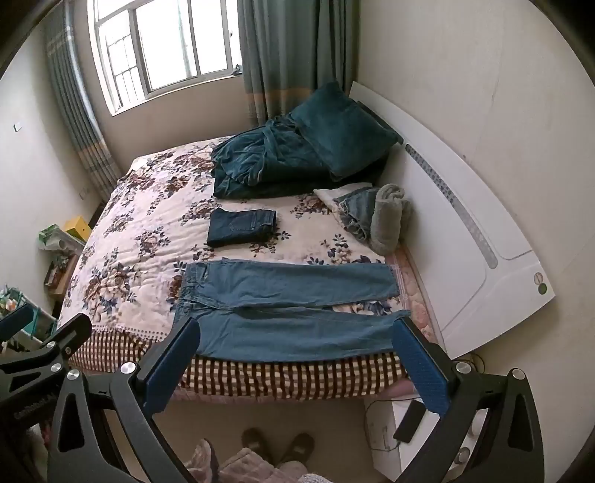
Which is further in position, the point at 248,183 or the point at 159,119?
the point at 159,119

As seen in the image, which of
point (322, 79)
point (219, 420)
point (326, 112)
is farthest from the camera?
point (322, 79)

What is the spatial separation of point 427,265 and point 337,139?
757mm

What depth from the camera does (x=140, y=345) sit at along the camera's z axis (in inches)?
26.64

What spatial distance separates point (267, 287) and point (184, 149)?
1.471 m

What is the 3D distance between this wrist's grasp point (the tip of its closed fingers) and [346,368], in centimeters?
64.7

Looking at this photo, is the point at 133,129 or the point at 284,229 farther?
the point at 133,129

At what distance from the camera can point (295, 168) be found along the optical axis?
1089 millimetres

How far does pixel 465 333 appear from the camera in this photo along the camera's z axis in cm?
59.8

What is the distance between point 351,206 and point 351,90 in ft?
3.930

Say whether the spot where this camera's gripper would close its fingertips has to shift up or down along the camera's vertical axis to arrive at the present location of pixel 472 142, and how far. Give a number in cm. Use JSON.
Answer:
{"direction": "up", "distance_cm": 43.0}

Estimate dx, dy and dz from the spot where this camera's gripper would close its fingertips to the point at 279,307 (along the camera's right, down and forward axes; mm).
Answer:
(-55, 156, 663)

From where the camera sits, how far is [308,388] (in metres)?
0.634

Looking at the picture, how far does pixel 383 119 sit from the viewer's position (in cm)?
109.2

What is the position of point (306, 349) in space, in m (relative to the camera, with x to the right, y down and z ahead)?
(0.037, 0.312, 0.693)

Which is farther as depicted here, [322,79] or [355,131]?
[322,79]

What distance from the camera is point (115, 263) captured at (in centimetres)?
92.0

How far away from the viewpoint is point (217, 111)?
1.660m

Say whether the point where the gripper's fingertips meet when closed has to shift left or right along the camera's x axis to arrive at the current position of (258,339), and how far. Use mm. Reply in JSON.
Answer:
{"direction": "left", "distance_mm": 122}

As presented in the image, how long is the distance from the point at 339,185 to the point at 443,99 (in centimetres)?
69.9

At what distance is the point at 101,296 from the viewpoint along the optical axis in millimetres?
799

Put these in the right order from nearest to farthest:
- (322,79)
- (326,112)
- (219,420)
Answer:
(219,420) < (326,112) < (322,79)

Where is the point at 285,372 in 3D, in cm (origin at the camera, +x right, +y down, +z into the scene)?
(-3.1, 37.9, 65.5)

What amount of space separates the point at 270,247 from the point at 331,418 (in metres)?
0.899

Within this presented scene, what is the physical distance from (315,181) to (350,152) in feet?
0.800

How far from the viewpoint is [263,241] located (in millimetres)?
996

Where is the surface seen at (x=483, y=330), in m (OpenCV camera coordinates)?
(0.606, 0.249, 0.513)
